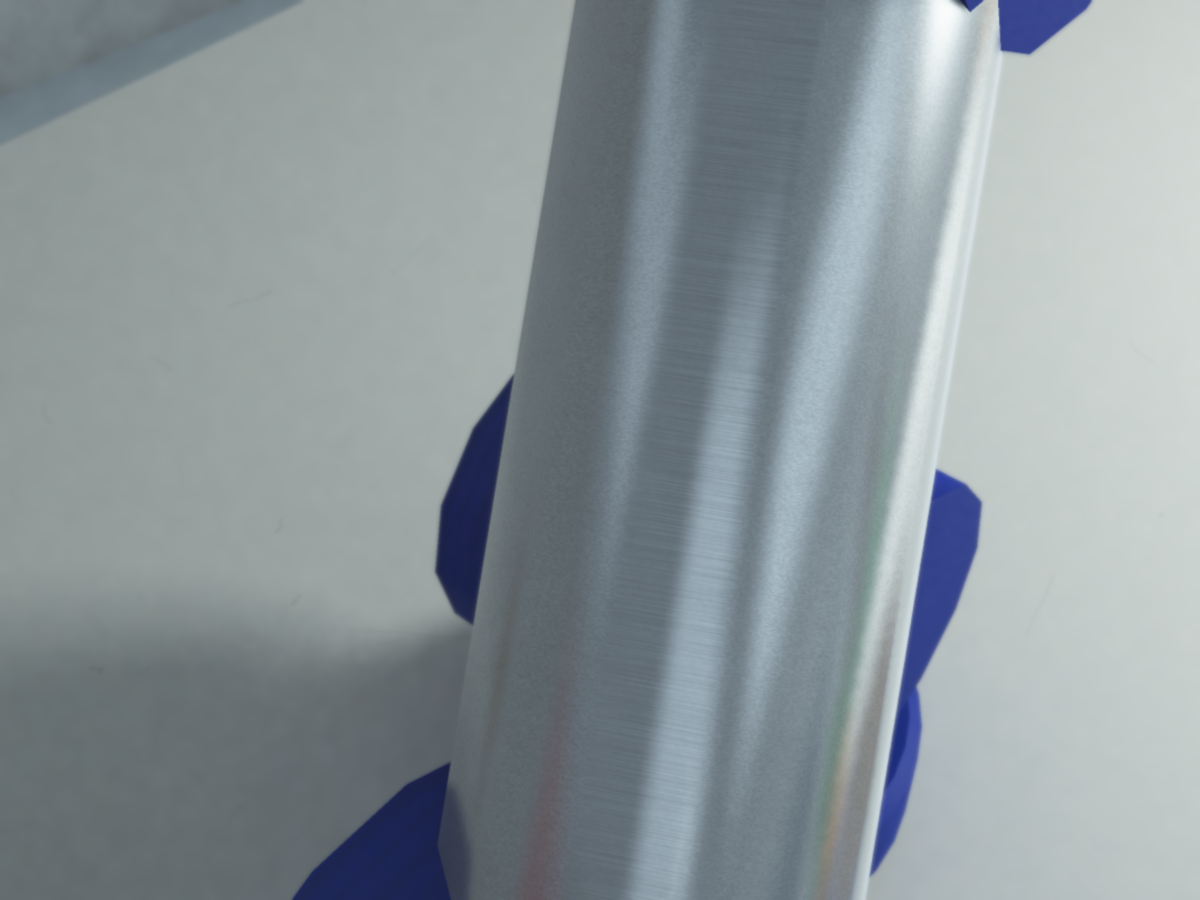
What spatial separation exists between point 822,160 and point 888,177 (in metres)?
0.011

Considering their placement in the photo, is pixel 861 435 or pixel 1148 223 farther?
pixel 1148 223

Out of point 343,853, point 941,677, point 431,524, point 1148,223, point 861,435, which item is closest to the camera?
point 861,435

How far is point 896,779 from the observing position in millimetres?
396

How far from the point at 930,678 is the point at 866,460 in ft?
0.858

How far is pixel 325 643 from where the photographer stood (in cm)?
47.7

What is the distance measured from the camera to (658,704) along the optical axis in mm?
214

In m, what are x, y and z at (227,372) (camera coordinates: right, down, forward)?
(-0.150, -0.031, 0.577)

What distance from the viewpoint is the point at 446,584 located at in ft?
1.240

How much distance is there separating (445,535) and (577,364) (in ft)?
0.502

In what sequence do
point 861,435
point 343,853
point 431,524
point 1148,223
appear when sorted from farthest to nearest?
point 1148,223 > point 431,524 > point 343,853 > point 861,435

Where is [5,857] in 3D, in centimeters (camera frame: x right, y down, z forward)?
(-17.5, 12.0, 42.2)

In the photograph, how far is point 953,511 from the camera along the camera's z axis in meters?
0.346

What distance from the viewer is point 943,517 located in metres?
0.342

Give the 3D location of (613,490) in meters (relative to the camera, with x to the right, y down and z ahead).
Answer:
(0.002, 0.006, 0.218)

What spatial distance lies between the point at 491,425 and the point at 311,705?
148 millimetres

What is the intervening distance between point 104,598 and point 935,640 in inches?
11.05

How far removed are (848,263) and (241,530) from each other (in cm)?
34.6

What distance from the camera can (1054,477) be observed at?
52.6 centimetres

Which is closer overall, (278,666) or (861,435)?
(861,435)

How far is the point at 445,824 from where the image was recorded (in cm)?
23.8

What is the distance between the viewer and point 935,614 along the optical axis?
0.377m

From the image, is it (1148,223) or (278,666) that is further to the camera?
(1148,223)
